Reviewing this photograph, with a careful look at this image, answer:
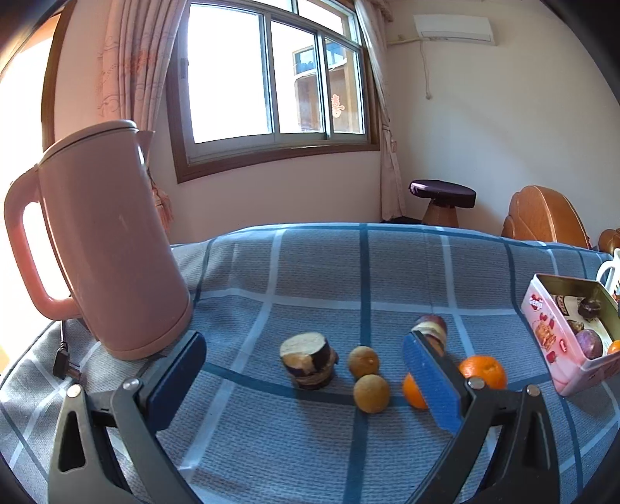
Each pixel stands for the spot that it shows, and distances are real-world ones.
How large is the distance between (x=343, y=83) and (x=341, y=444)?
2225mm

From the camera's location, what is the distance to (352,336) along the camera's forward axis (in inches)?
8.46

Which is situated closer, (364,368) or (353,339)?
(364,368)

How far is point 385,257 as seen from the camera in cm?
26.2

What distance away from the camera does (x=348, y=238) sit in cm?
28.1

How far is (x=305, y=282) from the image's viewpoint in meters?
0.262

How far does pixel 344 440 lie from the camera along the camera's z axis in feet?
0.418

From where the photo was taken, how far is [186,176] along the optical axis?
0.862 metres

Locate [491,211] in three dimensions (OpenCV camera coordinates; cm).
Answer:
(187.4, -54.0, 176.0)

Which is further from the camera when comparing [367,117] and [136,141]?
[367,117]

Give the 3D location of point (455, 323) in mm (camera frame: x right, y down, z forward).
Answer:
(160, 61, 206)

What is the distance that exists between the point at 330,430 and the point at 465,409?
111mm

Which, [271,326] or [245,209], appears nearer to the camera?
[271,326]

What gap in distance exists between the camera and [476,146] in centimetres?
159.6

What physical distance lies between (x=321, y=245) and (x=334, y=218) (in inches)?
59.54

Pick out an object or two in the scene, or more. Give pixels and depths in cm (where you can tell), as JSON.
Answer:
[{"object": "tin", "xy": [543, 322]}, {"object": "orange", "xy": [413, 390]}, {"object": "cut eggplant chunk", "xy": [308, 361], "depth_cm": 15.0}, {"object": "tall pink kettle", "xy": [109, 248], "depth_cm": 15.9}]

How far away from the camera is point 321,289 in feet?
0.840

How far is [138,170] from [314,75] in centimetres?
173.1
